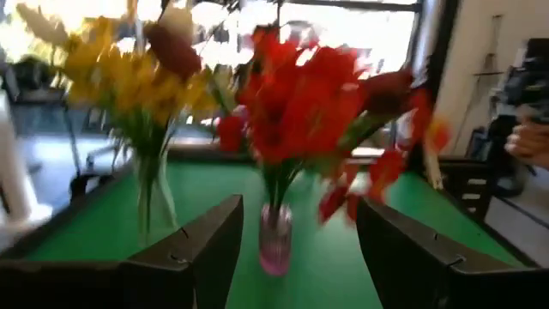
Are the gripper fingertips closer than 600 millimetres to the pink vase?
Answer: yes
